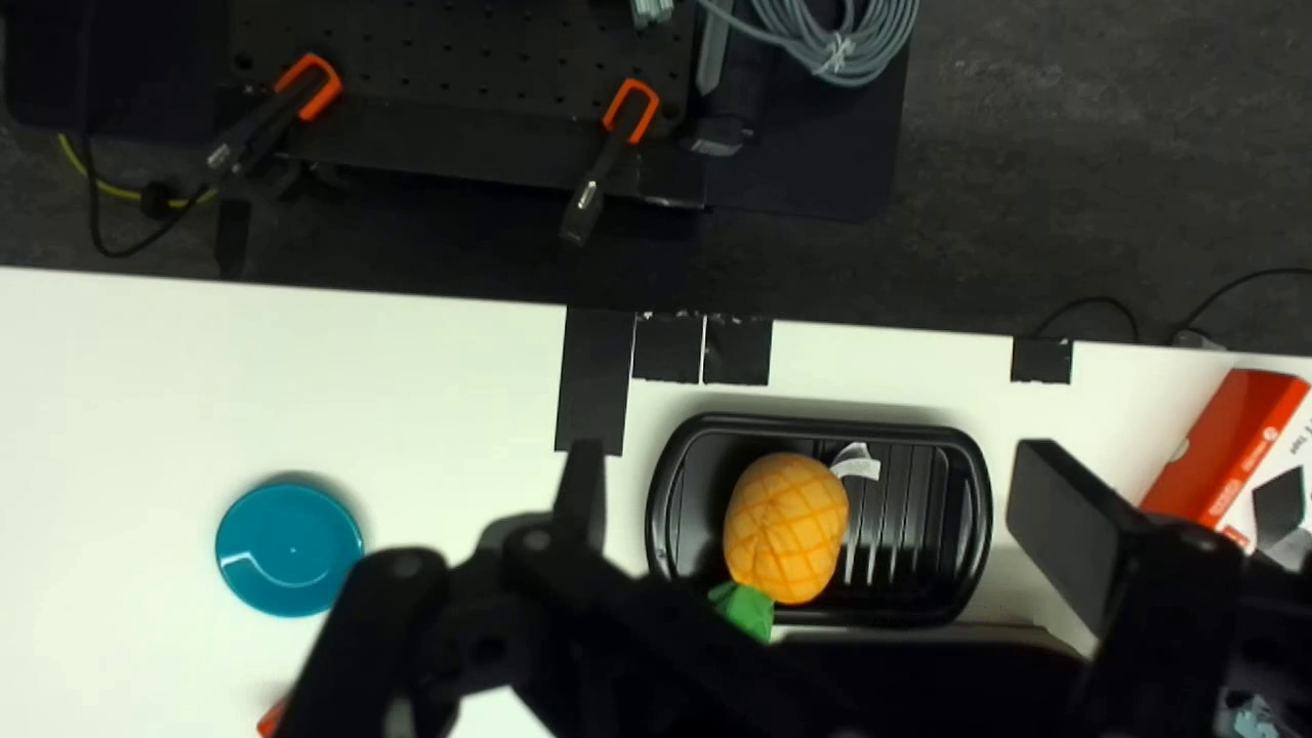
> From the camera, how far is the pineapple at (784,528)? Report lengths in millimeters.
Roughly 481 millimeters from the viewpoint.
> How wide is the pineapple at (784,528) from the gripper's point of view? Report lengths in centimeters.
Just about 7.7 centimeters.
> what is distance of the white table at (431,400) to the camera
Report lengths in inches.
About 21.2 inches.
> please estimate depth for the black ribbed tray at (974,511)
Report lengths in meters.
The black ribbed tray at (974,511) sits about 0.555 meters away.
